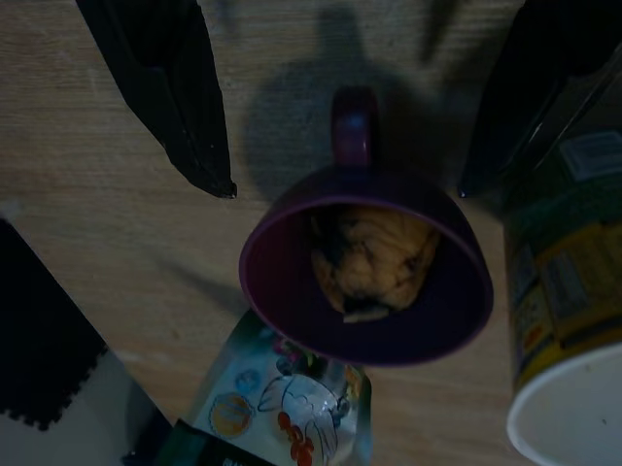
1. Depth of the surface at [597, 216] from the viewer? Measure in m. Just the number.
0.117
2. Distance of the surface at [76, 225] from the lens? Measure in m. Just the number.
0.251
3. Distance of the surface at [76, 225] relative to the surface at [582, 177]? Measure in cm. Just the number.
27.6
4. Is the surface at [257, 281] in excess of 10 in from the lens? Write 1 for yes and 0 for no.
0
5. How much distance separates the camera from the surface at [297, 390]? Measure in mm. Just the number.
221
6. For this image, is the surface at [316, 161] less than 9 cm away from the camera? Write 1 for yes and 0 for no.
0
